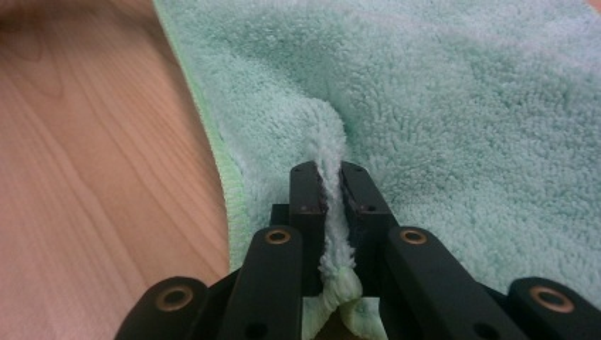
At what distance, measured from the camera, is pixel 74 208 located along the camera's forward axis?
120mm

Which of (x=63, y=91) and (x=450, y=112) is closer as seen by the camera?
(x=450, y=112)

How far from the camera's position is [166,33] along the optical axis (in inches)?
5.97

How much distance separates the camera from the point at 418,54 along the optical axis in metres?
0.128

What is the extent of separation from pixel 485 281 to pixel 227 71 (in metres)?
0.127

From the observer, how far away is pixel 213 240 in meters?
0.109

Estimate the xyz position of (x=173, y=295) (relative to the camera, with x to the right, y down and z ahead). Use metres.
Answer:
(-0.024, 0.024, 0.058)

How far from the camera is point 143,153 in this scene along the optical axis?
0.133 m

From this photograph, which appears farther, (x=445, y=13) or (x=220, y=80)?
(x=445, y=13)

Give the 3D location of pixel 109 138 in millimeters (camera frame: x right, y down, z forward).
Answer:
(-86, -15, 139)

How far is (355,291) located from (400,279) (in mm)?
14

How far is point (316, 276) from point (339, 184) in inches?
1.11

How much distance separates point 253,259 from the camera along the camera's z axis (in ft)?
0.205

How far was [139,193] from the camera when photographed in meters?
0.122

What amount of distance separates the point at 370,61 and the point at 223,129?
0.209 feet

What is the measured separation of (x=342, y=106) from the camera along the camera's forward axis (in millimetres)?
121

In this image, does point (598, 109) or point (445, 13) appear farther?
point (445, 13)

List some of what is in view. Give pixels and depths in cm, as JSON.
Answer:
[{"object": "green microfibre cloth", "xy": [454, 91], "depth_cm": 12.0}]
